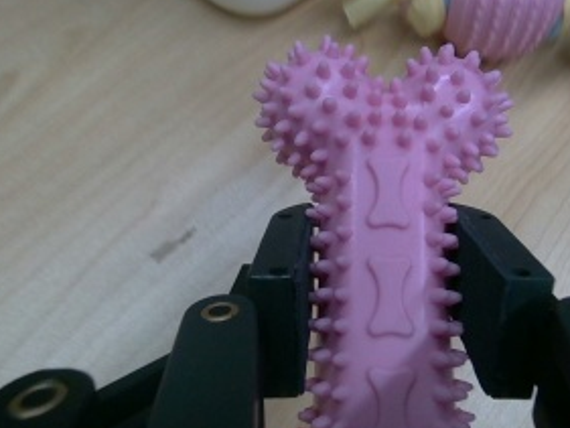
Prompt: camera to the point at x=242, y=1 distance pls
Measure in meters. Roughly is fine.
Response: Approximately 0.21 meters

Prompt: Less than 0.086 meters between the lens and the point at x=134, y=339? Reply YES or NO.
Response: NO

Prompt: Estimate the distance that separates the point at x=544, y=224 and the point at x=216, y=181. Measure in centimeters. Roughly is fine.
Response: Approximately 15 centimeters

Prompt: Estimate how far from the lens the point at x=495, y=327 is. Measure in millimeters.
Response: Approximately 72 millimeters

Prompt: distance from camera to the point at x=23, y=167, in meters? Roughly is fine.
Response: Approximately 0.20 meters

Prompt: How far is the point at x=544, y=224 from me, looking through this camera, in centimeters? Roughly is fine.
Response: Approximately 18 centimeters

